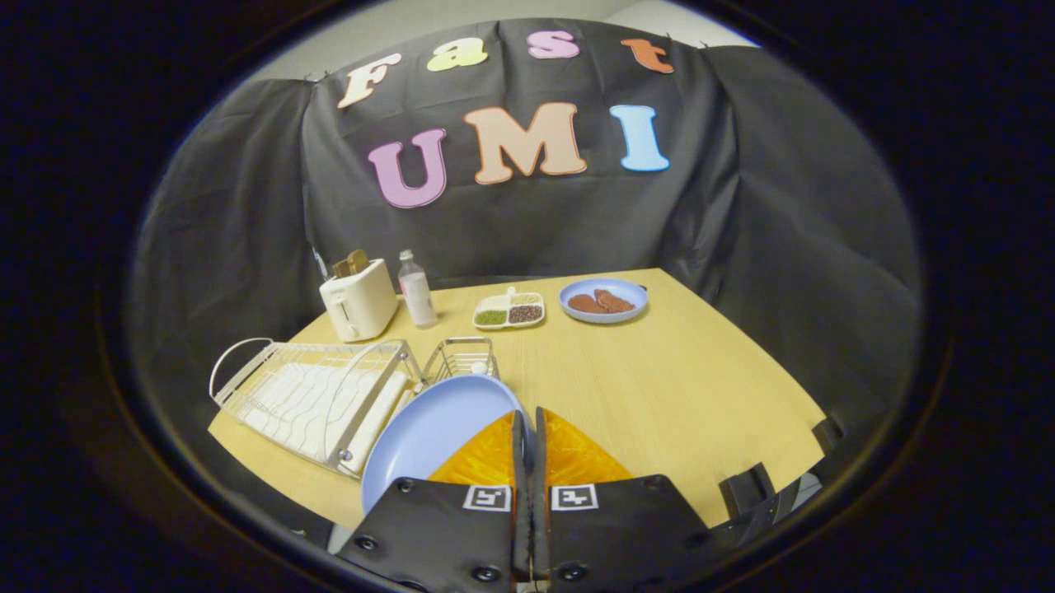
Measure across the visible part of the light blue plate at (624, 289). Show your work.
Actual size ≈ 18.8 cm
Opposite edges: (560, 301), (647, 301)
Size in pixels = 647 - 560 = 87 px
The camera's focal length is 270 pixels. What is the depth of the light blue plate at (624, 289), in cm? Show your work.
Distance from the camera = focal length · actual size / size in pixels = 270 · 18.8 / 87 = 58.3 cm
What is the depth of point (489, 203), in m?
0.756
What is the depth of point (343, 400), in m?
0.345
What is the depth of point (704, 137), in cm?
55.4
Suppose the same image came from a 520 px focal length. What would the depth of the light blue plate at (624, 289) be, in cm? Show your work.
Distance from the camera = focal length · actual size / size in pixels = 520 · 18.8 / 87 = 112.4 cm
